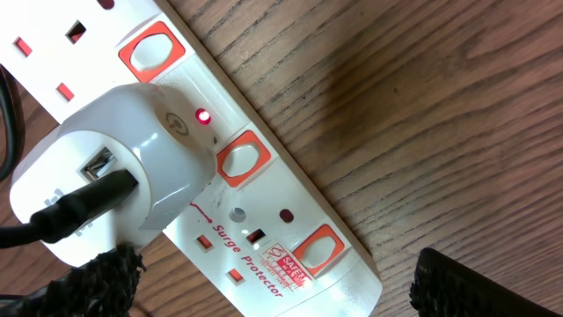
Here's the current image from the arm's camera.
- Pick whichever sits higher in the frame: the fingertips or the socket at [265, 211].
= the socket at [265, 211]
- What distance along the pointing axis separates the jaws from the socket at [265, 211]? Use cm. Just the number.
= 3.1
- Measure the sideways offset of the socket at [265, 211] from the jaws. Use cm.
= left by 0.6
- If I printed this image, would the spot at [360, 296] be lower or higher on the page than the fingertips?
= lower
